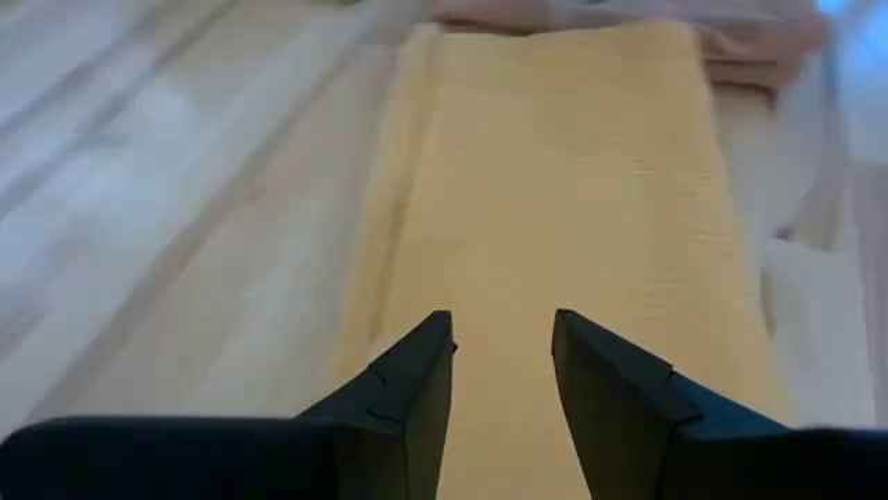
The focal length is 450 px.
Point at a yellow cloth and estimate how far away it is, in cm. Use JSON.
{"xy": [550, 199], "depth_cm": 24.2}
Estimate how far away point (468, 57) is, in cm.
30.5
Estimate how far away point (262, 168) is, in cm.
25.7
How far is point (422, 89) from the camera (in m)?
0.290
